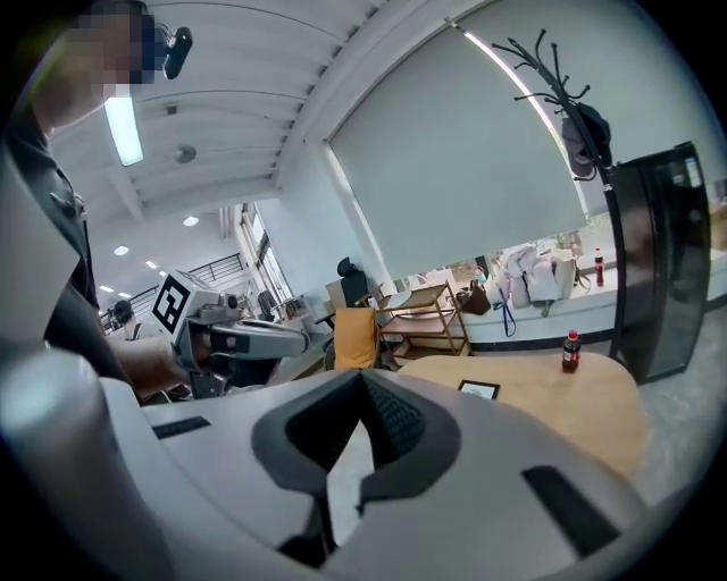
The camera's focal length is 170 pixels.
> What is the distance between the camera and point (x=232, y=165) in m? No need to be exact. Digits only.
1.5
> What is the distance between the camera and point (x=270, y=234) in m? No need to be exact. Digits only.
3.2
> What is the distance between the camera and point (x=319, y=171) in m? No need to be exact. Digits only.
1.7
